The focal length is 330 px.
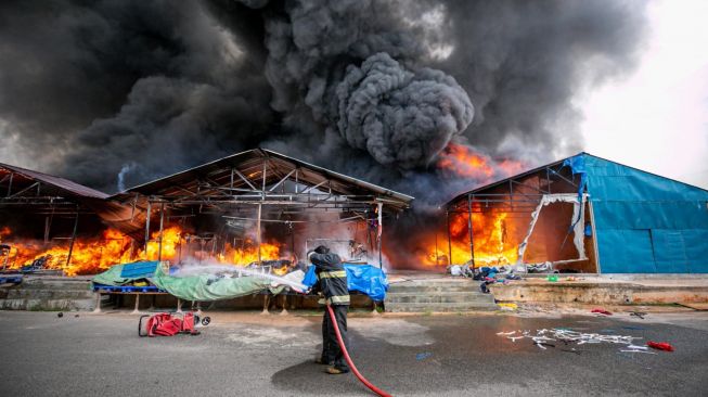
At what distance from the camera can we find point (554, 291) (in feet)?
35.0

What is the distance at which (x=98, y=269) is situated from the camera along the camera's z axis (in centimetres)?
1661

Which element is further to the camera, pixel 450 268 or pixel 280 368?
pixel 450 268

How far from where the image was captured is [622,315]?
29.3 feet

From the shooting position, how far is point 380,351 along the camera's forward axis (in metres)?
5.56

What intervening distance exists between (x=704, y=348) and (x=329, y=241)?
525 inches

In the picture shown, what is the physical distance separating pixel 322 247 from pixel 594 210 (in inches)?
527

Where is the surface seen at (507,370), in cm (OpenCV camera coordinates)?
(215, 240, 455)

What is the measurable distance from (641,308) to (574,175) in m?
6.22

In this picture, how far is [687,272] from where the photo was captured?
12773 mm

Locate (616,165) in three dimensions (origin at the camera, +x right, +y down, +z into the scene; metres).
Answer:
(11.04, -1.39, 13.72)

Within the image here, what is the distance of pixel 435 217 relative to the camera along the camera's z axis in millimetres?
22484

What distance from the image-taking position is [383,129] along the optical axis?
22625 millimetres

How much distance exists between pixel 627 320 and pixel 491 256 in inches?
385

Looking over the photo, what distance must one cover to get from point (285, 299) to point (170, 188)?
276 inches

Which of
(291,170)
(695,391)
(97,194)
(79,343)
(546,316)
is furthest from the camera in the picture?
(97,194)

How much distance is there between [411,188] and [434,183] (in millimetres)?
1584

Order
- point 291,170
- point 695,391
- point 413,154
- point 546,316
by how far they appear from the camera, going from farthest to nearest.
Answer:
point 413,154, point 291,170, point 546,316, point 695,391

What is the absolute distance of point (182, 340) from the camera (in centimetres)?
632

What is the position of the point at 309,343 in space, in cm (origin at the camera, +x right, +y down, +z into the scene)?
(-84, 274, 617)

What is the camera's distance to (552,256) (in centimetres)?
1695

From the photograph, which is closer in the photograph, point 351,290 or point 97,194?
point 351,290
